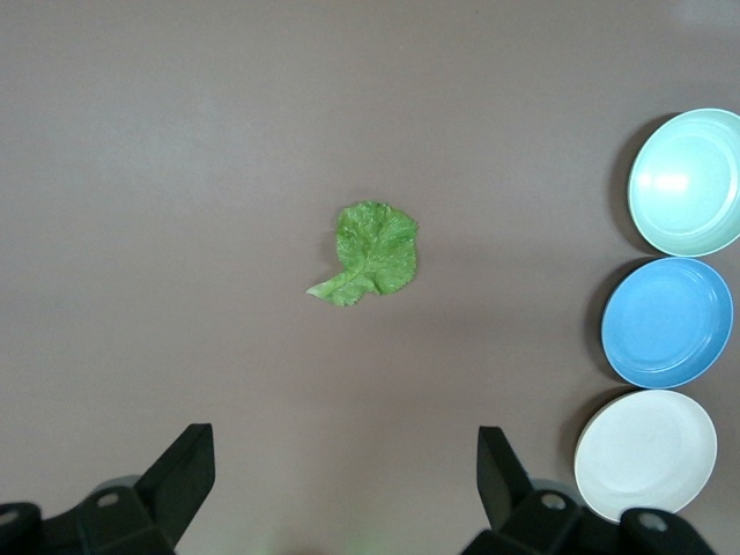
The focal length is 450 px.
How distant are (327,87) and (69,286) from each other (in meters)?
0.435

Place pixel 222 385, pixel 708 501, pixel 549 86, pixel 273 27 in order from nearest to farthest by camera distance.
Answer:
1. pixel 273 27
2. pixel 549 86
3. pixel 222 385
4. pixel 708 501

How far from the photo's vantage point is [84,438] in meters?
0.640

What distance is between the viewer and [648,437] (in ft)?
2.278

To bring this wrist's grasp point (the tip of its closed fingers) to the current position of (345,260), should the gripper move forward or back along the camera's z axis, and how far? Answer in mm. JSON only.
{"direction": "forward", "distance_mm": 435}

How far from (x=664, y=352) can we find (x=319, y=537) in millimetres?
598

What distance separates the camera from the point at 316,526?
0.692 metres

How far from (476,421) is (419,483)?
13.3cm

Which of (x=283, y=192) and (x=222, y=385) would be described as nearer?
(x=283, y=192)

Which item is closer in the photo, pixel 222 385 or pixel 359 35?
pixel 359 35

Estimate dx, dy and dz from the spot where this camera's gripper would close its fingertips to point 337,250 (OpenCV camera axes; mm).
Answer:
(-40, -106, 451)

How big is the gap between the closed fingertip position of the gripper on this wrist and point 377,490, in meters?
0.584

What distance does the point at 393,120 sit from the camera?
1.930 feet

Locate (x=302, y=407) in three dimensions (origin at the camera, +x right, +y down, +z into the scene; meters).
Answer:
(-0.104, 0.183, 0.654)

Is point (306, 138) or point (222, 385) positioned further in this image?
point (222, 385)

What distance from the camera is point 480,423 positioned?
0.679m

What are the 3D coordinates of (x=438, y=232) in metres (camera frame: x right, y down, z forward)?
(0.090, -0.069, 0.621)

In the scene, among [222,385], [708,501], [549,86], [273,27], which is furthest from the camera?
[708,501]

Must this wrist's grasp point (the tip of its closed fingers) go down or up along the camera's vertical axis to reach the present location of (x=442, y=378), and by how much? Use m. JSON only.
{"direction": "down", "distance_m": 0.080}

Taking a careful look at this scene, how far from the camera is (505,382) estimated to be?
2.197 ft

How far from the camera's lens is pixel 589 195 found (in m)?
0.625

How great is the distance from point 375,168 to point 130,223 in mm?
333

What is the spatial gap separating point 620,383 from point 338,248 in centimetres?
47.8

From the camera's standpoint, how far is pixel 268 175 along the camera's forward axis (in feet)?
1.937

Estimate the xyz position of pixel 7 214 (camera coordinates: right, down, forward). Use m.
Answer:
(-0.475, -0.088, 0.576)

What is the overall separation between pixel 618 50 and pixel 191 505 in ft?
2.307

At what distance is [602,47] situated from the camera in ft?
1.932
